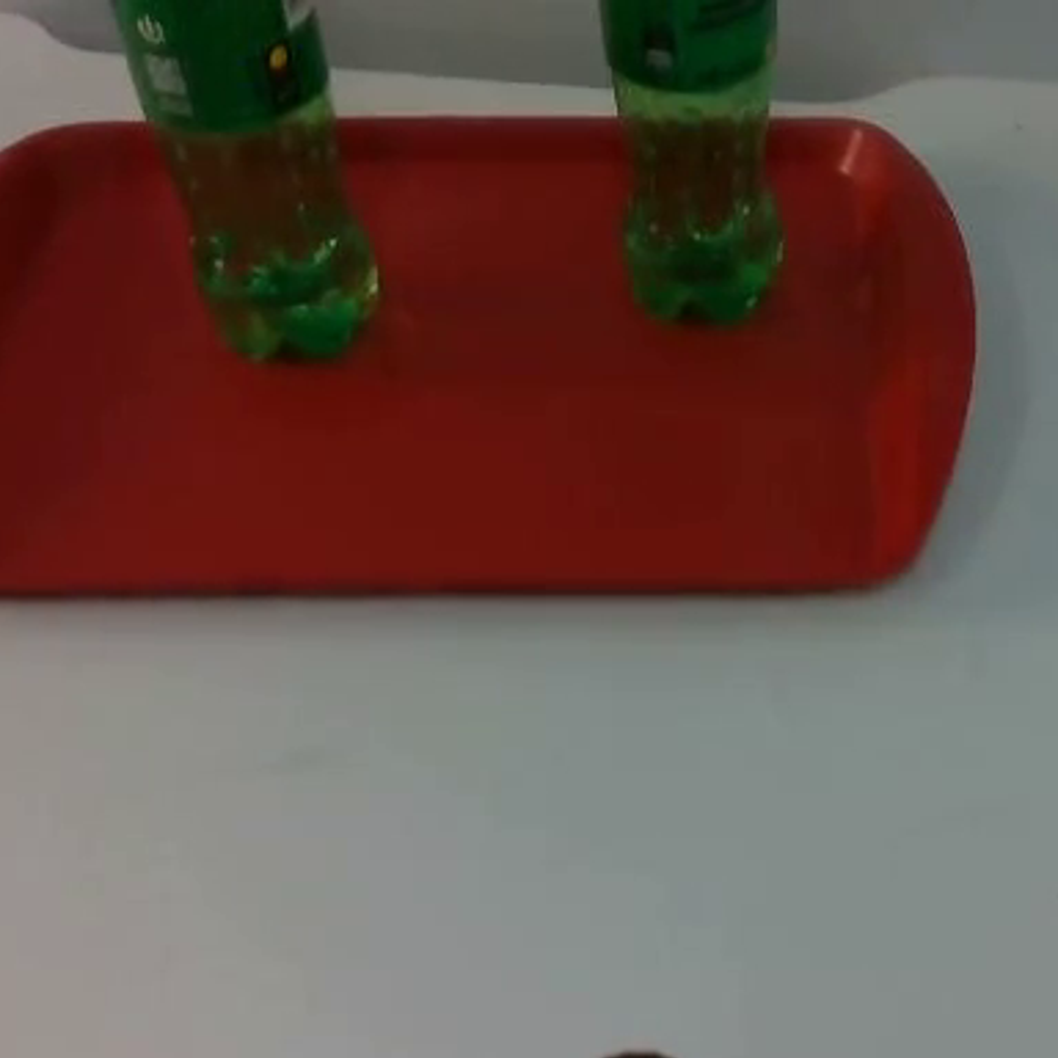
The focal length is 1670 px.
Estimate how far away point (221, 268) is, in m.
0.581
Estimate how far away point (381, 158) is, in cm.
69.2
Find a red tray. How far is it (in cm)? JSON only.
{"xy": [530, 439], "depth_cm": 58.0}
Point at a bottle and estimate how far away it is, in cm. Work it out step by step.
Position in the image: (230, 75)
Opposite edges: (180, 189), (335, 150)
Size in the image = √((335 − 180)² + (189 − 150)²) = 160 px
Real size ≈ 5.2 cm
Depth = focal length × real size / size in the image = 1670 × 5.2 / 160 = 54.3 cm
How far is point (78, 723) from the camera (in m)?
0.503
